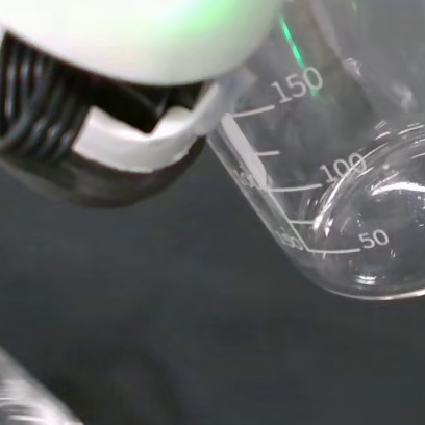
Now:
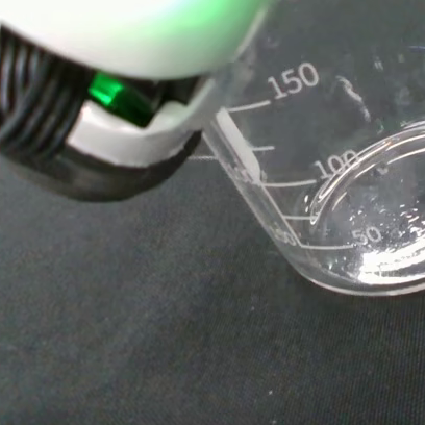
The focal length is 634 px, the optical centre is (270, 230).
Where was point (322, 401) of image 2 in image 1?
[317, 305]
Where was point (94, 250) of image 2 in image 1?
[190, 184]
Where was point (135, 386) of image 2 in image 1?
[220, 276]
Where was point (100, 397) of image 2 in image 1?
[200, 277]
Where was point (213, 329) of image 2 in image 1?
[264, 255]
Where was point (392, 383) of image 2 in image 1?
[351, 303]
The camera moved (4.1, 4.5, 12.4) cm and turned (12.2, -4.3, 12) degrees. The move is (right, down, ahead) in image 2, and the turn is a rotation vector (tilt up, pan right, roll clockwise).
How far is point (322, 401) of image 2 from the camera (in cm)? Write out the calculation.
Same point in image 1: (317, 305)
Lens distortion: small
Without the rotation = (317, 305) rotated by (-12.2, 4.3, -12) degrees = (399, 431)
Parallax in x = 399 − 322 = 77 px
Pixels from centre = 399 − 270 = 129 px
Depth = (focal length × move right − pixels from centre × move ahead) ÷ parallax = (634 × 4.1 − 129 × 12.4) ÷ 77 = (2599.4 − 1599.6) ÷ 77 = 999.8 ÷ 77 = 13.0 cm
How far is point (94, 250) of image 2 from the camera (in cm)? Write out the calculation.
Same point in image 1: (190, 184)
Lens distortion: small
Without the rotation = (190, 184) rotated by (-12.2, 4.3, -12) degrees = (244, 331)
Parallax in x = 244 − 94 = 150 px
Pixels from centre = 244 − 270 = -26 px
Depth = (focal length × move right − pixels from centre × move ahead) ÷ parallax = (634 × 4.1 − (-26) × 12.4) ÷ 150 = (2599.4 − (-322.4)) ÷ 150 = 2921.8 ÷ 150 = 19.5 cm
